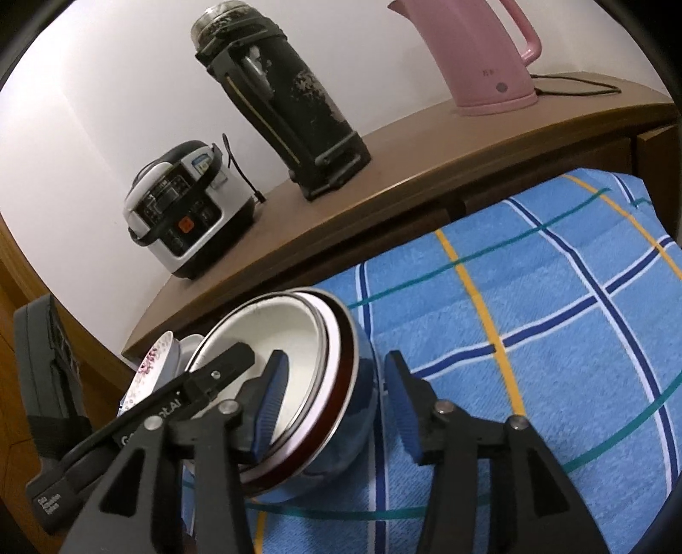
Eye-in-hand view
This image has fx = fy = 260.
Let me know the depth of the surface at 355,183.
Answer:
28.8 centimetres
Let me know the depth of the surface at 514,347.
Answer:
11.5 centimetres
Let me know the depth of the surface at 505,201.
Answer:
19.5 centimetres
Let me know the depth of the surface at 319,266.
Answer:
28.7 centimetres
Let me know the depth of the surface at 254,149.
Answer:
55.6 centimetres
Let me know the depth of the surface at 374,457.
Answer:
11.9 centimetres
